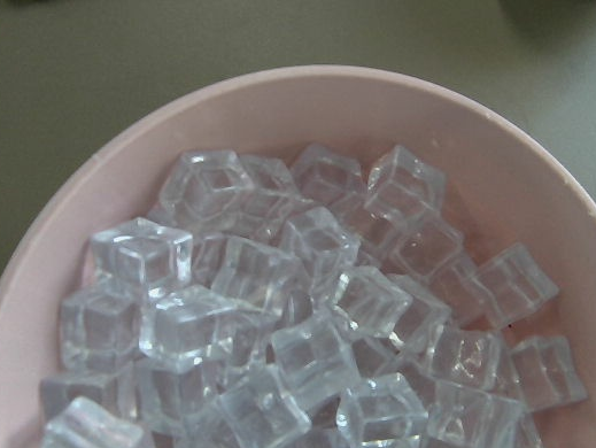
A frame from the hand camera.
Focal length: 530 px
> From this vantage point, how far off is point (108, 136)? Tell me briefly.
It's about 9.7 inches away.
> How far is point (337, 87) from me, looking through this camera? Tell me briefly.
6.8 inches or so.
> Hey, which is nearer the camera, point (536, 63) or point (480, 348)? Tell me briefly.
The nearer one is point (480, 348).
